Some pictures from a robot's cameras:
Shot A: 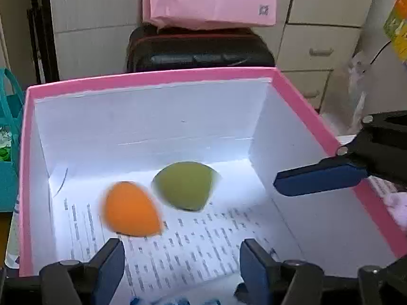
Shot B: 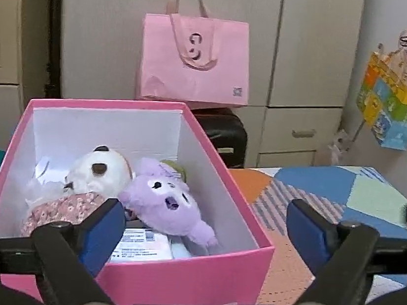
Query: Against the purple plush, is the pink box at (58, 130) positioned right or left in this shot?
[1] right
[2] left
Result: [2]
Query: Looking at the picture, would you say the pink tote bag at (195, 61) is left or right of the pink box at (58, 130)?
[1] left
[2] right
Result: [2]
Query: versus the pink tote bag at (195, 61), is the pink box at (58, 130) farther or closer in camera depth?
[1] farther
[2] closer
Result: [2]
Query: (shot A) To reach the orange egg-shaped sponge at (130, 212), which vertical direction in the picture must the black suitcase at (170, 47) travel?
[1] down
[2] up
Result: [1]
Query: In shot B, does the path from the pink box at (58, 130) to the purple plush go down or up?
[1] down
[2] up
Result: [1]
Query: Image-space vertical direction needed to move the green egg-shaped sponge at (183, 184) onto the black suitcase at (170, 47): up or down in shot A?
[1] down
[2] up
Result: [2]
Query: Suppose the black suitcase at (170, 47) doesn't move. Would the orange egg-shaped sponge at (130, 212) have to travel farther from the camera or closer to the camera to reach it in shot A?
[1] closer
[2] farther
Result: [2]
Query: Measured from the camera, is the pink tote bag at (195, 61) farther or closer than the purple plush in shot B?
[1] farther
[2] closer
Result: [1]
